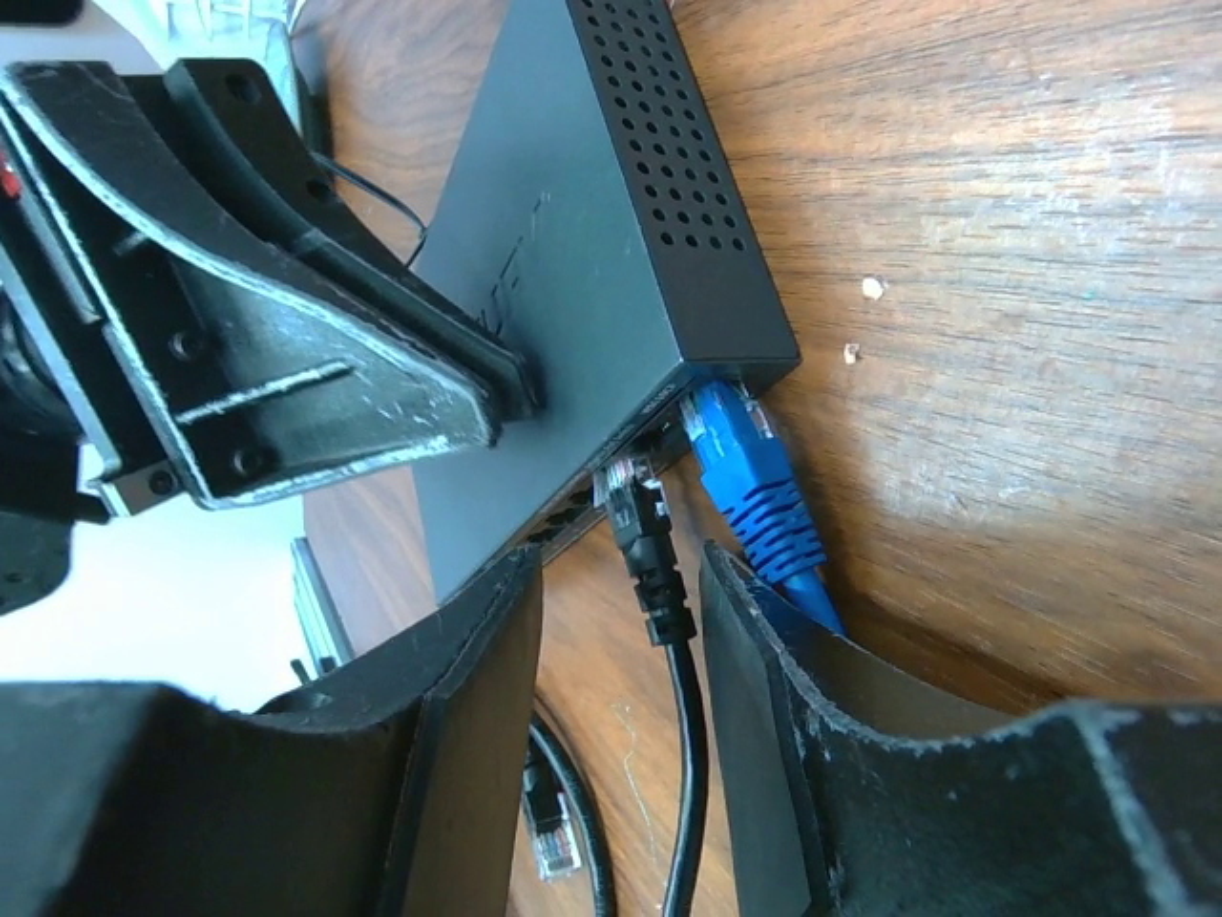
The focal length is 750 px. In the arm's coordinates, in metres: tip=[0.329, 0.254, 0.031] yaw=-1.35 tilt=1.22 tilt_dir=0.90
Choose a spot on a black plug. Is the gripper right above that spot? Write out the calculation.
Black plug: at (646, 516)
Where the gripper would land: (628, 559)
Gap right in the picture ≈ 0.003 m
Gap up in the picture ≈ 0.009 m
Picture right, in the arm's axes = (cos(yaw), sin(yaw)) = (cos(-1.35), sin(-1.35)) = (0.219, -0.976)
Picture up, in the arm's axes = (-sin(yaw), cos(yaw)) = (0.976, 0.219)
Move = gap right × picture right + gap up × picture up = 0.003 × (0.219, -0.976) + 0.009 × (0.976, 0.219) = (0.009, -0.001) m
Target = tip + move = (0.329, 0.254) + (0.009, -0.001) = (0.338, 0.253) m
Distance to move = √(0.009² + (-0.001)²) = 0.009 m
Lined up (within 0.02 m)? 0.009 < 0.02, so yes
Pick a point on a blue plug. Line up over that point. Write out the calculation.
Blue plug: at (745, 469)
Where the gripper would land: (628, 559)
Gap right in the picture ≈ 0.033 m
Gap up in the picture ≈ 0.019 m
Picture right, in the arm's axes = (cos(yaw), sin(yaw)) = (cos(-1.35), sin(-1.35)) = (0.219, -0.976)
Picture up, in the arm's axes = (-sin(yaw), cos(yaw)) = (0.976, 0.219)
Move = gap right × picture right + gap up × picture up = 0.033 × (0.219, -0.976) + 0.019 × (0.976, 0.219) = (0.026, -0.028) m
Target = tip + move = (0.329, 0.254) + (0.026, -0.028) = (0.355, 0.226) m
Distance to move = √(0.026² + (-0.028)²) = 0.038 m
Lined up before the move (within 0.02 m)? 0.038 ≥ 0.02, so no
